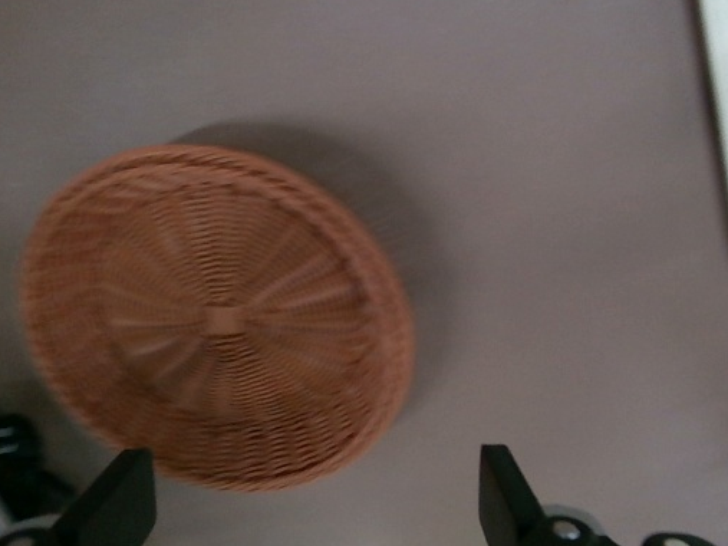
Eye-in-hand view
- camera range to the basket @ x=216, y=319: 46 centimetres
- farther from viewpoint point x=178, y=427 vs point x=236, y=121: Point x=178, y=427
- nearest to cam (point x=577, y=40|point x=52, y=510): Point x=577, y=40
- range to point x=315, y=13: 37 centimetres
- point x=519, y=229 distance to camera: 41 centimetres
- depth to point x=557, y=84: 37 centimetres
